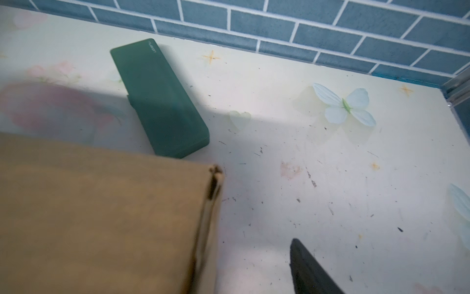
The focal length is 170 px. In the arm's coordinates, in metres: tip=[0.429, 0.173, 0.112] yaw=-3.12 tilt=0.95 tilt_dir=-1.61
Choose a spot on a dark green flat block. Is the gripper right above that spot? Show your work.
Dark green flat block: pixel (160, 99)
Going straight down, the gripper lands at: (230, 248)
Offset right in the picture ~ -0.098 m
Offset up in the picture ~ 0.167 m
Picture right, in the arm's axes = (cos(yaw), sin(yaw)) = (cos(-3.12), sin(-3.12)) = (-1.000, -0.022)
Picture up, in the arm's axes = (-sin(yaw), cos(yaw)) = (0.022, -1.000)
Move = offset right * picture right + offset up * picture up = -0.098 * (-1.000, -0.022) + 0.167 * (0.022, -1.000) = (0.102, -0.165) m
Target = tip + move = (0.429, 0.173) + (0.102, -0.165) = (0.531, 0.008) m
Distance to move = sqrt(0.102**2 + (-0.165)**2) = 0.194 m
Lined up (within 0.02 m)? 0.194 >= 0.02, so no
